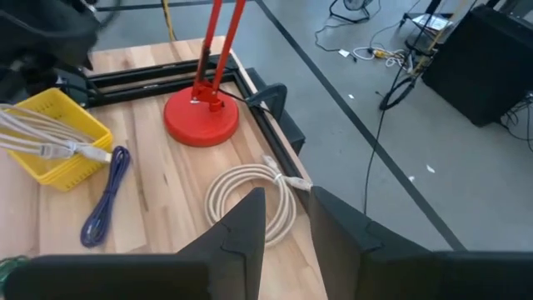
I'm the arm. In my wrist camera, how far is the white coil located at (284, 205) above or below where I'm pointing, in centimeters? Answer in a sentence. In the gripper frame, the vertical correction needed to align with the white coil located at (284, 205) is 18 cm down.
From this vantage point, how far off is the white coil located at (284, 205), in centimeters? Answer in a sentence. The estimated depth of the white coil located at (284, 205) from the camera is 44 cm.
